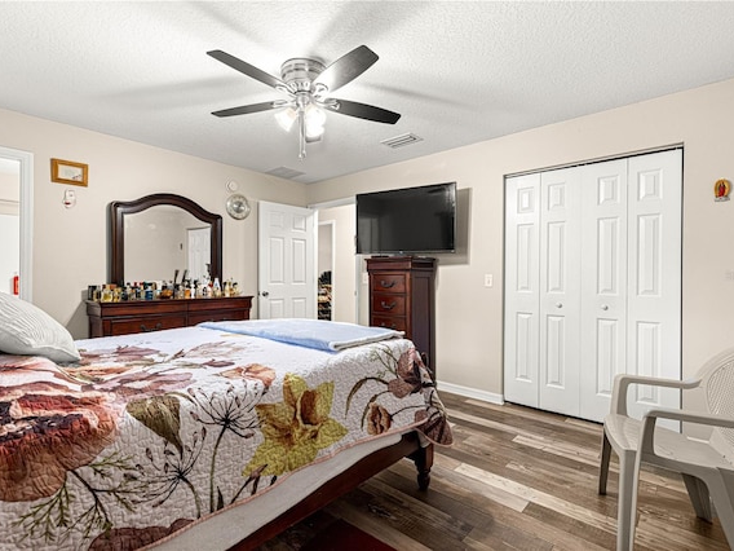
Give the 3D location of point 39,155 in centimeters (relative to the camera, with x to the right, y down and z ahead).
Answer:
(-263, -96, 309)

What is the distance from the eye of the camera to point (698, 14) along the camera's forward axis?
1.90m

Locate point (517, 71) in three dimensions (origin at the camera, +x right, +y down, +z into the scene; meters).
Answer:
(0.91, -1.23, 2.41)

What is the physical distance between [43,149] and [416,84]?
118 inches

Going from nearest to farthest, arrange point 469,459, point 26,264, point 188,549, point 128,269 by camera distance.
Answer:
point 188,549 → point 469,459 → point 26,264 → point 128,269

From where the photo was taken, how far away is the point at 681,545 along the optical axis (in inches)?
67.9

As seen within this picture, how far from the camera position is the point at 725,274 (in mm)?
2565

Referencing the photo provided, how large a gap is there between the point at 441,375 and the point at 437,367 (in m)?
0.09

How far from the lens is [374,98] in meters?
2.76

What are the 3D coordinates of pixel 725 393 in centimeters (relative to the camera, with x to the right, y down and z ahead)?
(166, 55, 187)

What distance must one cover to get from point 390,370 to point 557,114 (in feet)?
8.07

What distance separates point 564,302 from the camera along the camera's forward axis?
10.9 ft

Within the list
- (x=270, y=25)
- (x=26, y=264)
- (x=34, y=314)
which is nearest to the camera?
(x=34, y=314)

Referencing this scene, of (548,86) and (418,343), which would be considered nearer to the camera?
(548,86)

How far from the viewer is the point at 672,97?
2.75 m

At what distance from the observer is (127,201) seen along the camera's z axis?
3625mm

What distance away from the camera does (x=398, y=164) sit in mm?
4342

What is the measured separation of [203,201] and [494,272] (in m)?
3.08

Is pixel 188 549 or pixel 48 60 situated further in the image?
pixel 48 60

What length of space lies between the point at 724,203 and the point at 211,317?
13.5ft

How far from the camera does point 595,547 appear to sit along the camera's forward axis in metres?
1.70

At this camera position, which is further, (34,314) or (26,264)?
(26,264)

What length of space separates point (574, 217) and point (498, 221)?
63 cm
